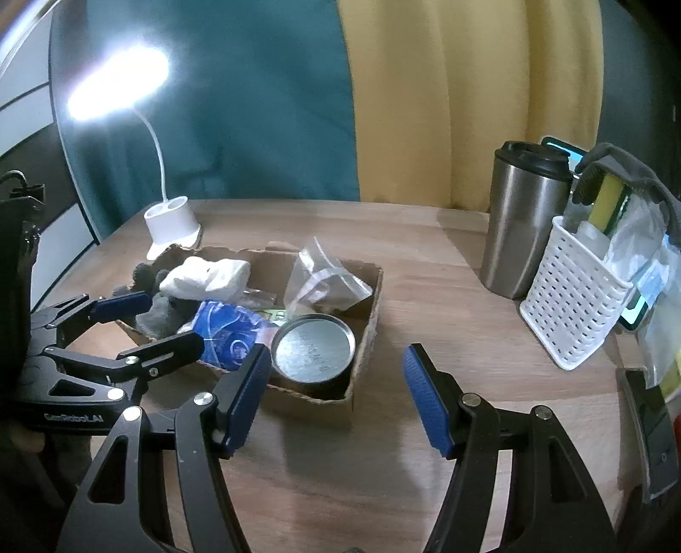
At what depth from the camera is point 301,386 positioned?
143 millimetres

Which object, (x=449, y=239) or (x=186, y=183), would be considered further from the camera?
(x=186, y=183)

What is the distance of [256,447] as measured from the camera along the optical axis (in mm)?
167

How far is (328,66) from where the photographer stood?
299 mm

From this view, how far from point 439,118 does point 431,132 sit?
0.03 metres

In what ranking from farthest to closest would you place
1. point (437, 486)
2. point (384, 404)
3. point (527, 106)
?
1. point (527, 106)
2. point (384, 404)
3. point (437, 486)

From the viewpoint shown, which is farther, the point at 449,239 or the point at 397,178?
the point at 397,178

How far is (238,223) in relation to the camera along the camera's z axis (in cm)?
44.2

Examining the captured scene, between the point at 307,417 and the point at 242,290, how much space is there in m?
0.14

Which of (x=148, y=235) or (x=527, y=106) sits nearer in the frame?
(x=527, y=106)

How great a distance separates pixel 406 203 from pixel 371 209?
6.6cm

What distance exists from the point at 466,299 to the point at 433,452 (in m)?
0.17

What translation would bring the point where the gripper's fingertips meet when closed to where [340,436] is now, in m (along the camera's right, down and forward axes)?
(0.002, 0.083, 0.044)

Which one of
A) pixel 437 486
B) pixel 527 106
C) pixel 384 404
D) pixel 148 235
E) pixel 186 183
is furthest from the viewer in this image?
pixel 186 183

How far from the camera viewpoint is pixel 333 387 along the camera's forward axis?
0.15 metres

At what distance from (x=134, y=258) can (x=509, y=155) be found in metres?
0.58

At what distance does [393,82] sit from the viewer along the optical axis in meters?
0.29

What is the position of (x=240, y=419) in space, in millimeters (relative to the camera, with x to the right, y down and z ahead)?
(-32, 46, 73)

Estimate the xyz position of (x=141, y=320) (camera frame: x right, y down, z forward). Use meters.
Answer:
(-0.194, 0.041, 0.206)

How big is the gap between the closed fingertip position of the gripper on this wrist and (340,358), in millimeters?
27

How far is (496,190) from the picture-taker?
213 millimetres

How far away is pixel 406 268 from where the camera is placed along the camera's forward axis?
314 mm

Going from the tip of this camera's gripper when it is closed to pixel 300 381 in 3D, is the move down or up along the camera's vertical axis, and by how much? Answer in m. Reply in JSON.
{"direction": "down", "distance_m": 0.023}

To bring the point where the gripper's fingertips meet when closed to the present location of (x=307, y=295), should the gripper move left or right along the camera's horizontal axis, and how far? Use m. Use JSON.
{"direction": "left", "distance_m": 0.023}

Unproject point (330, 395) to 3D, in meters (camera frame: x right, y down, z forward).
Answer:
(-0.004, 0.071, 0.149)

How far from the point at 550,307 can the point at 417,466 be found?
185 millimetres

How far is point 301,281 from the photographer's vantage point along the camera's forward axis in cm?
20.5
